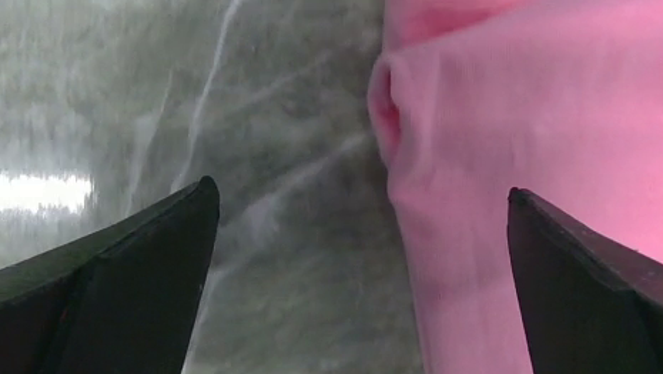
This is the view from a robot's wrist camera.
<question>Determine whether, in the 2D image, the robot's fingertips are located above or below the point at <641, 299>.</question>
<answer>above</answer>
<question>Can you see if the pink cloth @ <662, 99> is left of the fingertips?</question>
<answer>no</answer>
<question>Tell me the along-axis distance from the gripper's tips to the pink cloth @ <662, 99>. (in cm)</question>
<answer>4.4 centimetres</answer>
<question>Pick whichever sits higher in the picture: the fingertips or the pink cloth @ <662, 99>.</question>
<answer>the pink cloth @ <662, 99></answer>
